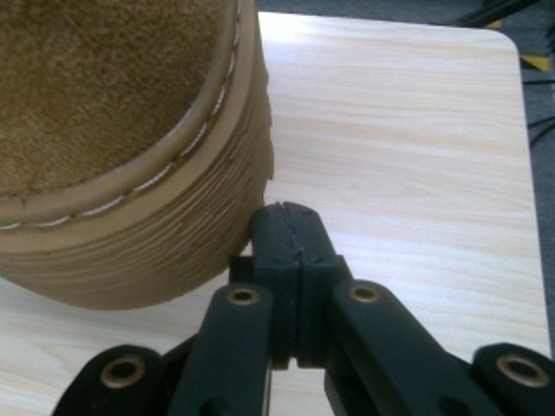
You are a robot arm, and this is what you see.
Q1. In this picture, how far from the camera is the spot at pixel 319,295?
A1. It's roughly 0.082 meters from the lens.

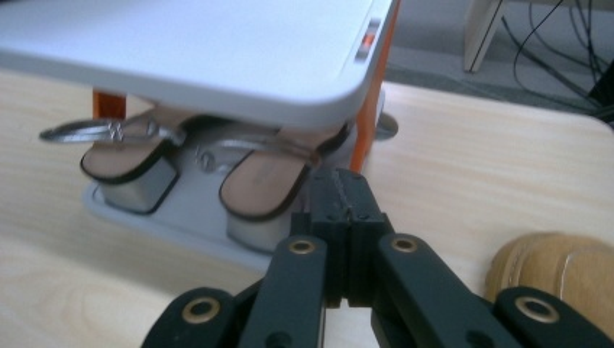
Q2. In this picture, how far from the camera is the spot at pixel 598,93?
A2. It's roughly 1.172 meters from the lens.

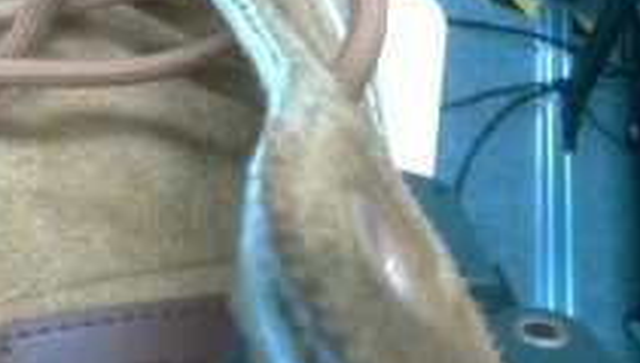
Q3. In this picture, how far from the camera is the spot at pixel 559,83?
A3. It's roughly 1.376 meters from the lens.

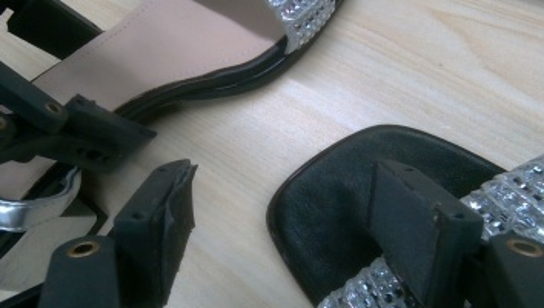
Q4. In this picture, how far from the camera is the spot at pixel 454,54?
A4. It's roughly 0.153 meters from the lens.

